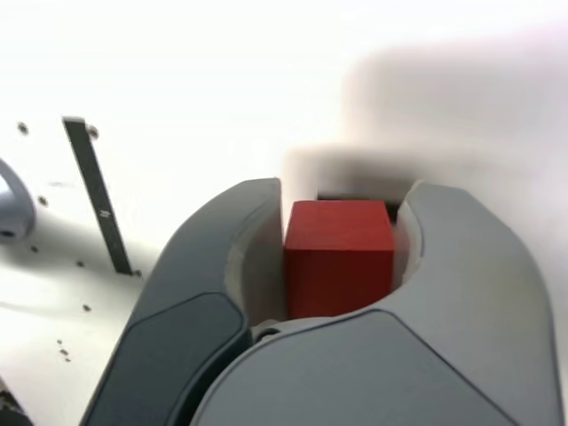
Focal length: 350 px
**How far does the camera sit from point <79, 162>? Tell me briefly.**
The camera sees point <79, 162> at a depth of 10.6 inches.

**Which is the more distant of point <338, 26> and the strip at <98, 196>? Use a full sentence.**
Between point <338, 26> and the strip at <98, 196>, the more distant from the lens is the strip at <98, 196>.

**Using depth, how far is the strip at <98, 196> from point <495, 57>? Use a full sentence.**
Measured point to point, the strip at <98, 196> and point <495, 57> are 11.4 inches apart.

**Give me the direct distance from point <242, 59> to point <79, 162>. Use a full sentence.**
Measured in 3D, the distance from point <242, 59> to point <79, 162> is 6.3 inches.

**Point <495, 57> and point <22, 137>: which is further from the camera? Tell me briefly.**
For point <495, 57> versus point <22, 137>, the deeper object is point <22, 137>.

